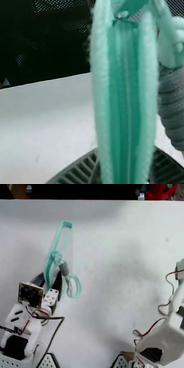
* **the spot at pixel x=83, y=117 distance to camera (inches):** 15.1
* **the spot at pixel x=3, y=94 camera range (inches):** 17.9
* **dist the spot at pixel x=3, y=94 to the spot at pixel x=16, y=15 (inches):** 5.4
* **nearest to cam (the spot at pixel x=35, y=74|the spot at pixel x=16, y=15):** spot at pixel x=16, y=15
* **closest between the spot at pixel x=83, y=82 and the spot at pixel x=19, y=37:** spot at pixel x=83, y=82
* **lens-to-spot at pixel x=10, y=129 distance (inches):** 15.3
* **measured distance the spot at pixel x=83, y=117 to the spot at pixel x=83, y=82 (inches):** 3.5
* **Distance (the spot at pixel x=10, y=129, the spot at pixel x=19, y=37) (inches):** 8.4
